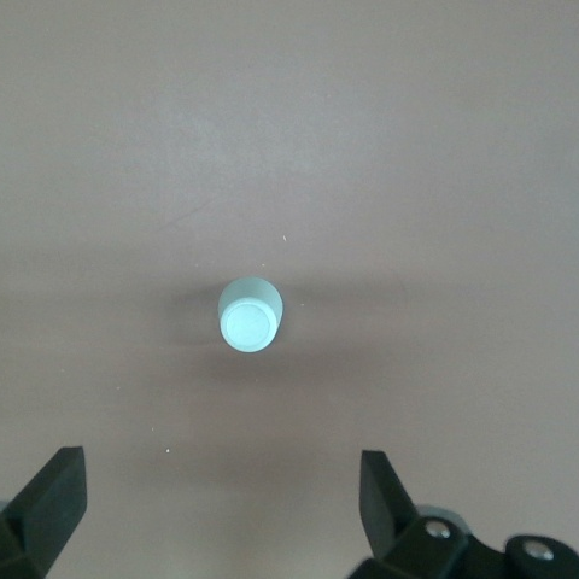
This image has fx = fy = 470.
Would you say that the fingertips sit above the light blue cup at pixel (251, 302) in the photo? no
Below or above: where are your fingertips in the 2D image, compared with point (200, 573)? above
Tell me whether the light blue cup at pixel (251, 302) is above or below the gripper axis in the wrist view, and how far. up 1.5 centimetres
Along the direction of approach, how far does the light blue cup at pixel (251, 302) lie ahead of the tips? 30.0 centimetres
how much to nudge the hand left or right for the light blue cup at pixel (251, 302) right 0.6 centimetres
